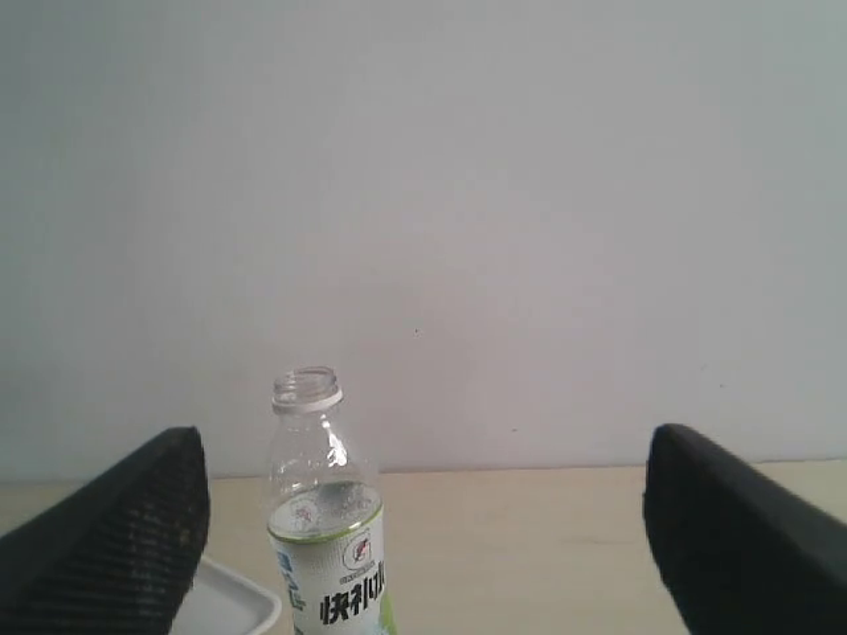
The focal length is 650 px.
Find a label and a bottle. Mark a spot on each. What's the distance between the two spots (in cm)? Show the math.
Label: at (334, 574), depth ≈ 36.5 cm
Bottle: at (322, 495), depth ≈ 37.3 cm
Difference in the image plane ≈ 4.2 cm
Depth difference = 37.3 - 36.5 = 0.8 cm
Straight-line distance = √(difference in the image plane² + depth difference²) = √(4.2² + 0.8²) = 4.3 cm
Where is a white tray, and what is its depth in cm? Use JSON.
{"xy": [225, 605], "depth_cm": 58.8}
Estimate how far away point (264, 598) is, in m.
0.579
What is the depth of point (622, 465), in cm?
72.7
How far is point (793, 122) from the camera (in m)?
0.597
